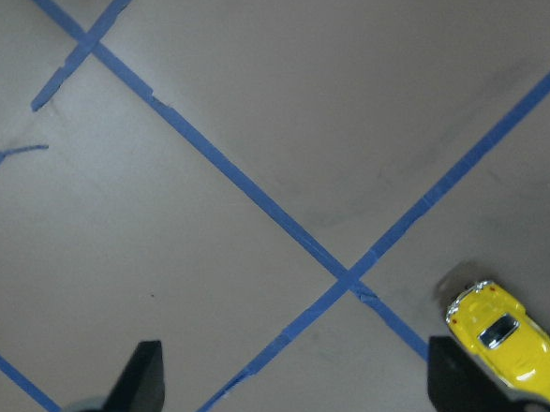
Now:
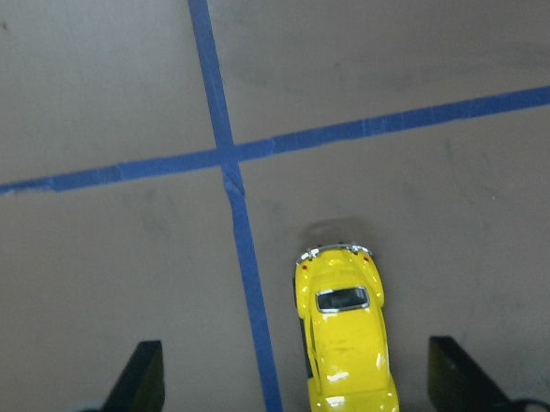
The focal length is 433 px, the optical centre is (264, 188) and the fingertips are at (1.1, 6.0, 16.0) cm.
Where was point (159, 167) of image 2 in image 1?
[309, 316]
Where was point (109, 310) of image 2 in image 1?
out of view
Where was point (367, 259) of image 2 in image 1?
[494, 288]
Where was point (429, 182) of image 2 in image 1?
[497, 206]
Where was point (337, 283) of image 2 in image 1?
[486, 321]
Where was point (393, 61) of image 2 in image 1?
[415, 146]
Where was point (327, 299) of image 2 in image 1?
[487, 336]
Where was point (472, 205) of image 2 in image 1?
[539, 200]
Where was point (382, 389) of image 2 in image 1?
out of view
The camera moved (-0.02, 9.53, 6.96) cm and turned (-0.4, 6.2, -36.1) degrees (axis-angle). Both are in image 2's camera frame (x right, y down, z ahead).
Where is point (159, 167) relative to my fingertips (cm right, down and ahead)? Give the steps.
Match in image 1: (309, 316)
Lens distortion: small
Without the rotation = (309, 316) rotated by (0.4, -6.2, 36.1) degrees = (182, 301)
Disparity in y = 301 - 167 = 134 px
Pixels from centre = 301 - 188 = 113 px
Depth = (focal length * move down - pixels from centre * move ahead) / disparity = (433 * 9.53 - 113 * 6.96) / 134 = (4126.49 - 786.48) / 134 = 3340.01 / 134 = 24.9 cm
Right of the camera = (x - centre x) * depth / focal length = (159 - 264) * 24.9 / 433 = -6.0 cm
Down from the camera = (y - centre y) * depth / focal length = (167 - 188) * 24.9 / 433 = -1.2 cm
Offset = (right, down, depth) - fingertips = (-6.0, -1.2, 24.9) - (1.1, 6.0, 16.0) = (-7.1, -7.2, 8.9) cm
If I closed now, would that point be between the fingertips? no
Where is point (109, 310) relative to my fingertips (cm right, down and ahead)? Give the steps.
Match in image 1: out of view, so can't triangulate
Depth ≈ 26.0 cm
Right of the camera = (x - centre x) * depth / focal length = (109 - 264) * 26.0 / 433 = -9.3 cm
Down from the camera = (y - centre y) * depth / focal length = (310 - 188) * 26.0 / 433 = 7.3 cm
Offset = (right, down, depth) - fingertips = (-9.3, 7.3, 26.0) - (1.1, 6.0, 16.0) = (-10.4, 1.3, 10.0) cm
If I closed now, would that point be between the fingertips? no
